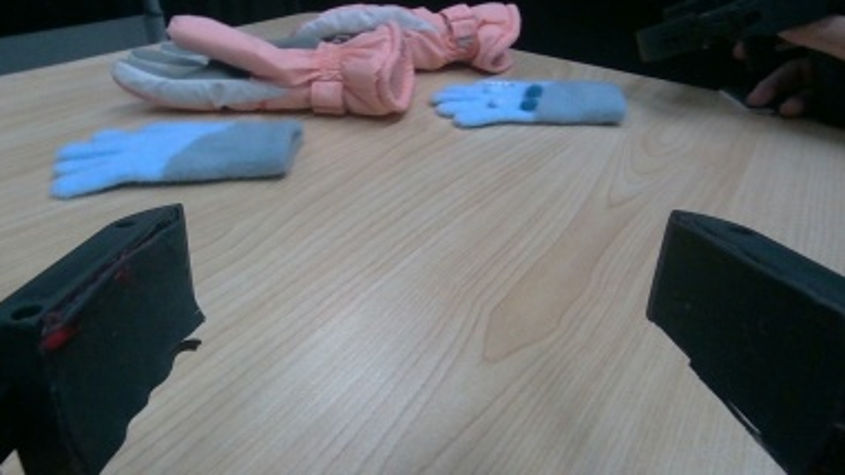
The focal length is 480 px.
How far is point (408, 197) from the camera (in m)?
0.251
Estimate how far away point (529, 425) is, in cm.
14.3
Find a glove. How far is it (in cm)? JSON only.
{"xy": [492, 102], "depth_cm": 34.6}
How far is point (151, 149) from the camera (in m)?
0.276
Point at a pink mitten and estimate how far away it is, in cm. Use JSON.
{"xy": [465, 34], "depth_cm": 40.5}
